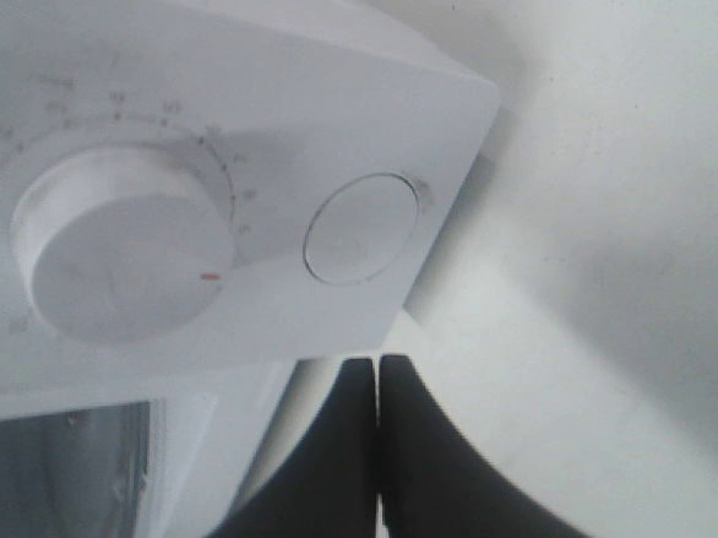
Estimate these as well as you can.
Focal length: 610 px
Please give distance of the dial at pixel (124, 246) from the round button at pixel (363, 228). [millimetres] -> I get 64 millimetres.
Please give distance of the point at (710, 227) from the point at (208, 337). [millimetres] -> I get 120 millimetres.
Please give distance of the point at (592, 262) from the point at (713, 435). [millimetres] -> I get 47 millimetres.
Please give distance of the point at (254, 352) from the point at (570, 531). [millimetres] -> I get 112 millimetres.
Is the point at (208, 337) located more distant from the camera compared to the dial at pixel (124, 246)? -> Yep
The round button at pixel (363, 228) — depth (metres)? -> 0.157 metres, roughly.
